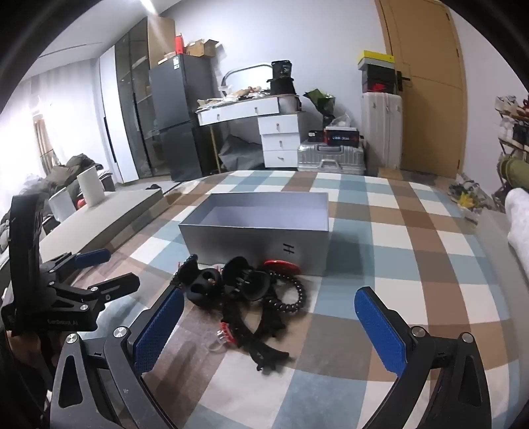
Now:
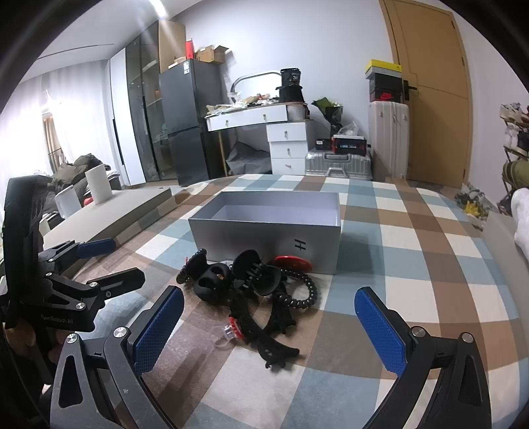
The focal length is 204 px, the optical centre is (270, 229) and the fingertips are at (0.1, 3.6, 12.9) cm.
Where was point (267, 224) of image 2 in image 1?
[256, 229]
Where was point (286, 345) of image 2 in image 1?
[275, 349]
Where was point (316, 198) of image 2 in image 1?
[305, 199]
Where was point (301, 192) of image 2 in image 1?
[290, 193]
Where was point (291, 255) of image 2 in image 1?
[280, 260]
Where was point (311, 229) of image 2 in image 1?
[299, 233]
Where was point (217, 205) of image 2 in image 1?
[207, 208]
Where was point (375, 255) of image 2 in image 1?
[365, 255]
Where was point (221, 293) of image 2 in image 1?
[213, 297]
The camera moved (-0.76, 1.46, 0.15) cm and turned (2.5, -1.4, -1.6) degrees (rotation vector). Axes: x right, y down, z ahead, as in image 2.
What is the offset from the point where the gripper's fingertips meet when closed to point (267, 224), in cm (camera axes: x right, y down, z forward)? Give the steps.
In image 1: (256, 229)
Lens distortion: small
With the camera's turn undone = (256, 229) rotated by (-2.5, 1.4, 1.6) degrees = (261, 238)
Parallax in y = 238 − 224 = 14 px
Pixels from centre = 238 − 229 = 9 px
Depth = (focal length × move down − pixels from centre × move ahead) / parallax = (204 × 1.46 − 9 × 0.15) / 14 = (297.84 − 1.35) / 14 = 296.49 / 14 = 21.2 cm
Right of the camera = (x − centre x) × depth / focal length = (267 − 270) × 21.2 / 204 = -0.3 cm
Down from the camera = (y − centre y) × depth / focal length = (224 − 229) × 21.2 / 204 = -0.5 cm
From the fingertips = (right, down, depth) − fingertips = (-0.3, -0.5, 21.2) − (0.1, 3.6, 12.9) = (-0.4, -4.1, 8.3) cm
Between the fingers? no
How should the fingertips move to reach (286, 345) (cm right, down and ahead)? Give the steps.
In image 1: (275, 349)
Lens distortion: too large to triangulate
Estimated depth ≈ 15.6 cm
Right of the camera ≈ 1.4 cm
Down from the camera ≈ 10.1 cm
From the fingertips = (right, down, depth) − fingertips = (1.4, 10.1, 15.6) − (0.1, 3.6, 12.9) = (1.3, 6.5, 2.7) cm
Between the fingers? no
